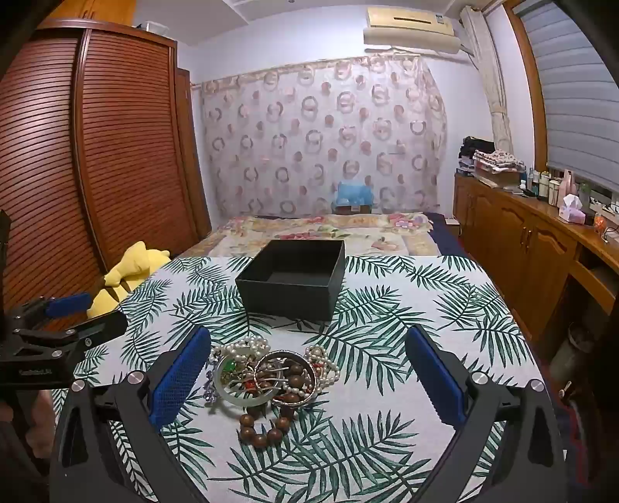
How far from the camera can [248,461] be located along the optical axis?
0.483ft

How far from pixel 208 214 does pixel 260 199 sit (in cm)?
65.4

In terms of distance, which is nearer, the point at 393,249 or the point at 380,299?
the point at 380,299

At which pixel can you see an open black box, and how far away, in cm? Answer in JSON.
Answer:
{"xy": [293, 286], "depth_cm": 28.5}

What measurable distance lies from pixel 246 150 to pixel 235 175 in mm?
276

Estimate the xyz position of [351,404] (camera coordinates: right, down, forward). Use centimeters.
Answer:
(4.1, 13.6, 19.5)

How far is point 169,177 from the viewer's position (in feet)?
3.78

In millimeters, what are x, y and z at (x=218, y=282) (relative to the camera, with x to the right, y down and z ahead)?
(-165, 39, 415)

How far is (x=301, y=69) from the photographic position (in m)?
1.63

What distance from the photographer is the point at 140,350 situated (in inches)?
10.51

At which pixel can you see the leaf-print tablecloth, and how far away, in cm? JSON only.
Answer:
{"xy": [387, 387], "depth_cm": 20.5}

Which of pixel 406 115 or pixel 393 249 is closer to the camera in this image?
pixel 393 249

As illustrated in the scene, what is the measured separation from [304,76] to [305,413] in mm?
2317

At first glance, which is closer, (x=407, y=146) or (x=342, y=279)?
(x=342, y=279)

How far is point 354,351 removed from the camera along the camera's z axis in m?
0.25

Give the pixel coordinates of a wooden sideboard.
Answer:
(522,231)

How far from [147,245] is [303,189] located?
1.49 m

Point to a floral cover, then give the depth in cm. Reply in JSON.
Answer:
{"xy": [329, 231], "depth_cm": 134.5}

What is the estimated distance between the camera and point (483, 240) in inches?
55.66

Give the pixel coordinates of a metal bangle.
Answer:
(288, 377)

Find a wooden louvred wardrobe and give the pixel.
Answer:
[96,154]

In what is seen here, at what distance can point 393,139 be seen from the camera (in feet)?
5.90

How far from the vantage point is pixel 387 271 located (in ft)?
1.27
